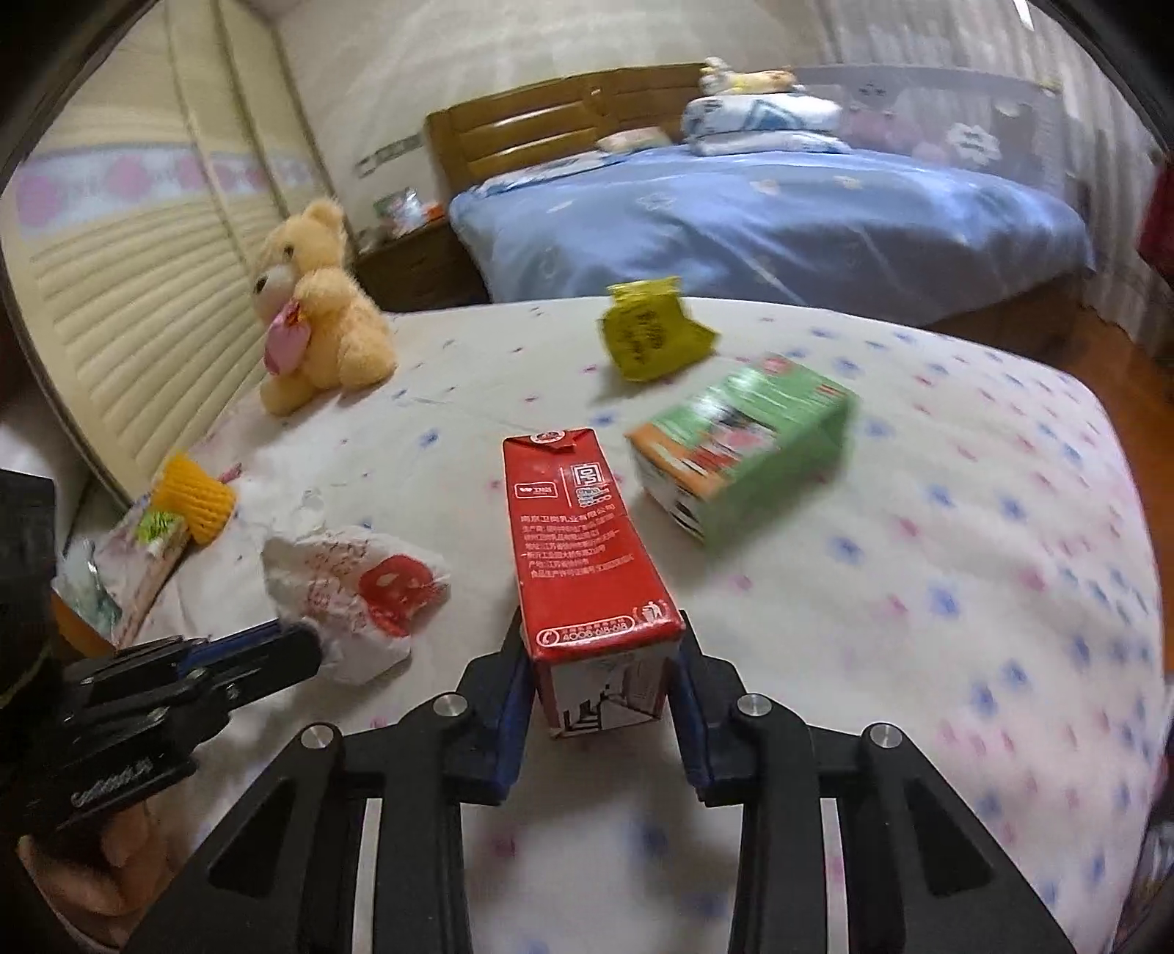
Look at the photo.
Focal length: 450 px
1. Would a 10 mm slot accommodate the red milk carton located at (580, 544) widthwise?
No.
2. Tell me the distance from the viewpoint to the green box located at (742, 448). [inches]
That's 5.6 in.
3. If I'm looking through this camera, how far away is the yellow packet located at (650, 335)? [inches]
Estimated at 8.9 in.
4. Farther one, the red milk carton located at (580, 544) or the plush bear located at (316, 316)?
The plush bear, by depth.
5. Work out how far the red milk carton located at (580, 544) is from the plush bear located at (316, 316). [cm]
Estimated: 37.2 cm.
